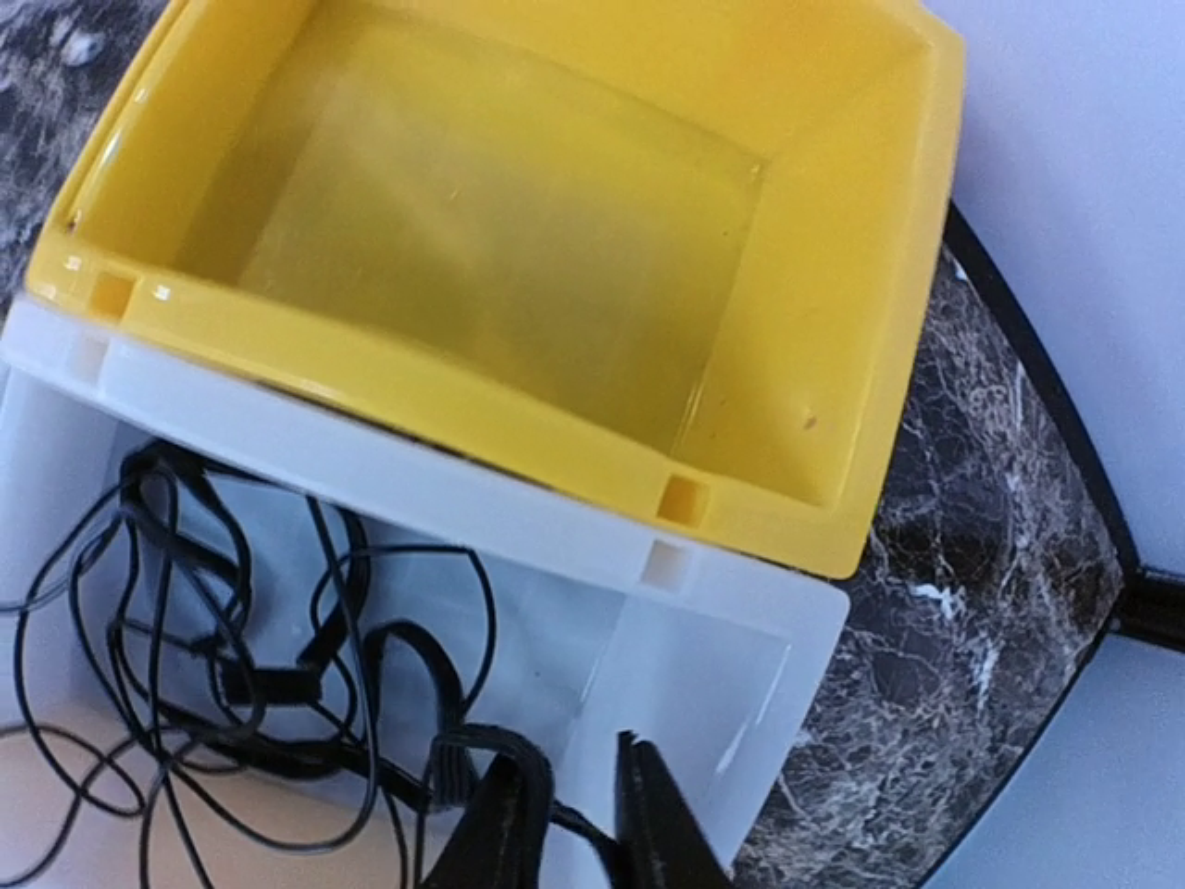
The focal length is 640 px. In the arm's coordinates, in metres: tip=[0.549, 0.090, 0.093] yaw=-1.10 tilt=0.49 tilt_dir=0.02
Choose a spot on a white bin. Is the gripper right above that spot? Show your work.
White bin: at (713, 675)
Where the gripper would land: (517, 641)
Gap right in the picture ≈ 0.027 m
Gap up in the picture ≈ 0.010 m, ignoring height (the point only appears below the landing spot because of the viewpoint)
Picture right, in the arm's axes = (cos(yaw), sin(yaw)) = (cos(-1.10), sin(-1.10)) = (0.454, -0.891)
Picture up, in the arm's axes = (-sin(yaw), cos(yaw)) = (0.891, 0.454)
Move = gap right × picture right + gap up × picture up = 0.027 × (0.454, -0.891) + 0.010 × (0.891, 0.454) = (0.021, -0.020) m
Goal = tip + move = (0.549, 0.090) + (0.021, -0.020) = (0.570, 0.070) m
Length of the move = √(0.021² + (-0.020)²) = 0.029 m
Lined up (within 0.02 m)? 0.029 ≥ 0.02, so no
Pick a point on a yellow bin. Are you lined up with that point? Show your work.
Yellow bin: at (606, 249)
Where the gripper would land: (517, 641)
Gap right in the picture ≈ 0.023 m
Gap up in the picture ≈ 0.104 m
Picture right, in the arm's axes = (cos(yaw), sin(yaw)) = (cos(-1.10), sin(-1.10)) = (0.454, -0.891)
Picture up, in the arm's axes = (-sin(yaw), cos(yaw)) = (0.891, 0.454)
Move = gap right × picture right + gap up × picture up = 0.023 × (0.454, -0.891) + 0.104 × (0.891, 0.454) = (0.103, 0.027) m
Goal = tip + move = (0.549, 0.090) + (0.103, 0.027) = (0.652, 0.117) m
Length of the move = √(0.103² + 0.027²) = 0.106 m
Lined up (within 0.02 m)? 0.106 ≥ 0.02, so no
